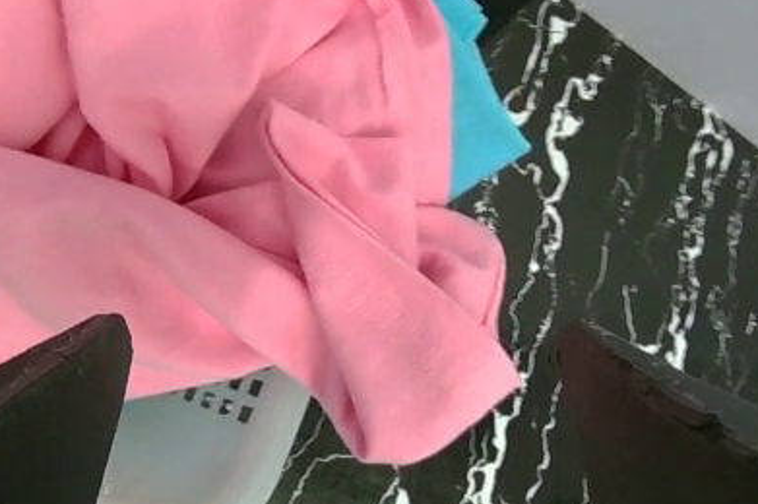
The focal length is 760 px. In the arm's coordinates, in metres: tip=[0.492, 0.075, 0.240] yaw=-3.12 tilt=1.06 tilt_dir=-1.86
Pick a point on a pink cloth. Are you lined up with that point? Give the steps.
Pink cloth: at (68, 63)
Where the gripper would land, going straight down: (181, 337)
Error right in the image ≈ -0.043 m
Error up in the image ≈ 0.079 m
Image right, in the arm's axes = (cos(yaw), sin(yaw)) = (cos(-3.12), sin(-3.12)) = (-1.000, -0.022)
Image up, in the arm's axes = (-sin(yaw), cos(yaw)) = (0.022, -1.000)
Move = error right × image right + error up × image up = -0.043 × (-1.000, -0.022) + 0.079 × (0.022, -1.000) = (0.045, -0.078) m
New position = tip + move = (0.492, 0.075) + (0.045, -0.078) = (0.537, -0.003) m
Distance to move = √(0.045² + (-0.078)²) = 0.090 m
Lined up (within 0.02 m)? 0.090 ≥ 0.02, so no
